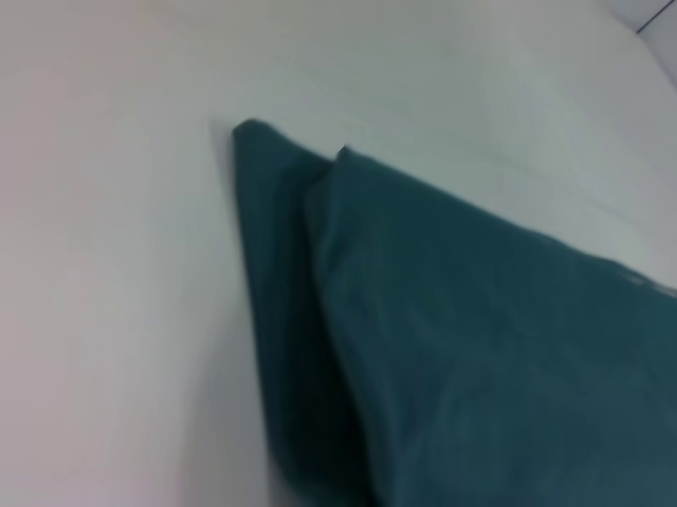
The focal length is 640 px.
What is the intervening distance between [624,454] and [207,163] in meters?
0.272

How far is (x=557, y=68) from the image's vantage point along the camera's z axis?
0.730 meters

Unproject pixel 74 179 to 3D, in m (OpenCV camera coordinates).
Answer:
(-0.100, -0.031, 0.253)

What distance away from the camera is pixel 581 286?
1.446 ft

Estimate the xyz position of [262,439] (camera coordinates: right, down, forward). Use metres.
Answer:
(-0.025, 0.066, 0.234)

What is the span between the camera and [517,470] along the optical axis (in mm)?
299

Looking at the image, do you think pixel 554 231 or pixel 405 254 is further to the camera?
pixel 554 231

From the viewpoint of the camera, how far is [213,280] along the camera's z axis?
0.263 meters

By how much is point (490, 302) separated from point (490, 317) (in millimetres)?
12

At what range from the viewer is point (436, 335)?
31.7cm

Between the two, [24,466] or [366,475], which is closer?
[24,466]

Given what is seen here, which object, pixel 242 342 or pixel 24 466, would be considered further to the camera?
pixel 242 342

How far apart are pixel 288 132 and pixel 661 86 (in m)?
0.854

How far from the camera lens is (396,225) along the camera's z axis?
0.352 metres

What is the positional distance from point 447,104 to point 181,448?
0.366m

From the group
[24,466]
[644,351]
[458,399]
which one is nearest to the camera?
[24,466]

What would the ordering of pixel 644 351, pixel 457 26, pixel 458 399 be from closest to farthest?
pixel 458 399 → pixel 644 351 → pixel 457 26

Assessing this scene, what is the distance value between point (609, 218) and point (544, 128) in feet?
0.333

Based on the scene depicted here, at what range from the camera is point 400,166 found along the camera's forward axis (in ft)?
1.327

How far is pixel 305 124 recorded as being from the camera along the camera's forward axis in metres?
0.368

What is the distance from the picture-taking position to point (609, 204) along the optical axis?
0.579 m

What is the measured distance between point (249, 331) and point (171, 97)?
0.129 meters

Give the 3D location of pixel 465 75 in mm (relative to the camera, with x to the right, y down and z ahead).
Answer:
(115, -157, 556)
